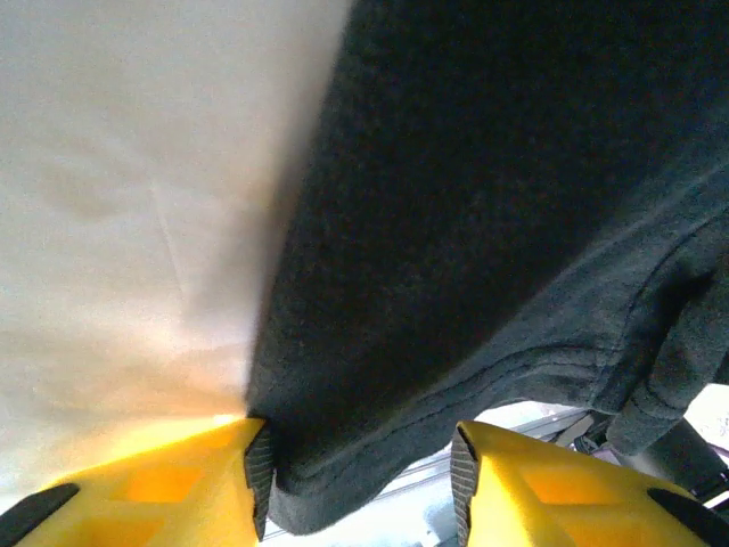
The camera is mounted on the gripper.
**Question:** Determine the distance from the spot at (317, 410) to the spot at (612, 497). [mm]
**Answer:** The distance of the spot at (317, 410) from the spot at (612, 497) is about 51 millimetres.

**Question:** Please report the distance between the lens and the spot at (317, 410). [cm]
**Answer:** The spot at (317, 410) appears at a camera distance of 8.8 centimetres.

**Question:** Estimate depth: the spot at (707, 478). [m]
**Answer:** Along the camera's viewing axis, the spot at (707, 478) is 0.322 metres out.

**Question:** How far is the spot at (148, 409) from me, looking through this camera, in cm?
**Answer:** The camera sees the spot at (148, 409) at a depth of 7.7 centimetres.

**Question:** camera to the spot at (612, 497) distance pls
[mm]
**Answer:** From the lens, the spot at (612, 497) is about 62 millimetres away.

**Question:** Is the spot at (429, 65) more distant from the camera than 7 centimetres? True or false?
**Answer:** False.

